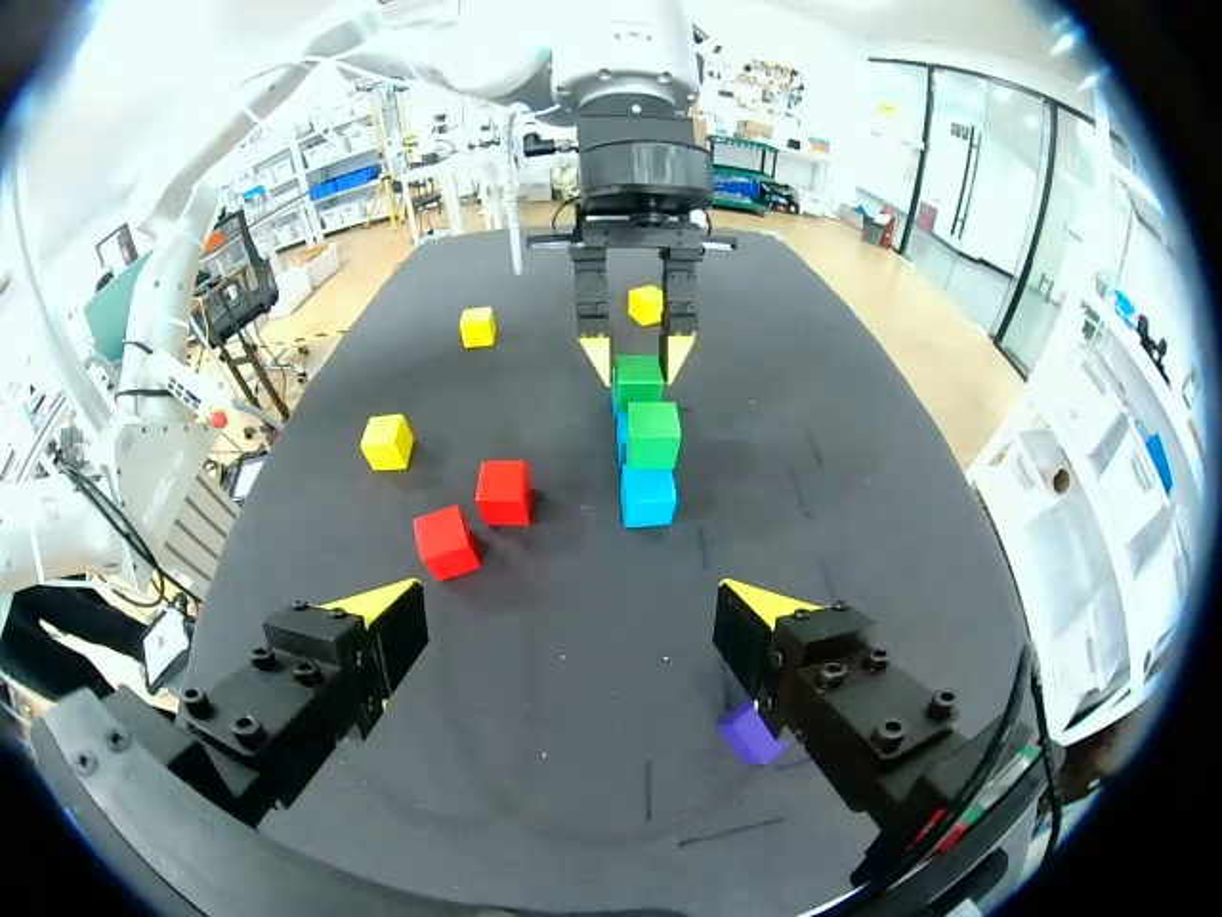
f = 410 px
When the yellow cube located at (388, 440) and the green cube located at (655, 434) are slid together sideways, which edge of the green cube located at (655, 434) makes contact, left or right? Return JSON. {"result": "left"}
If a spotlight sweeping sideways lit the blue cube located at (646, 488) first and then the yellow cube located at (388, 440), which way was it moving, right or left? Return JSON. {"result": "left"}
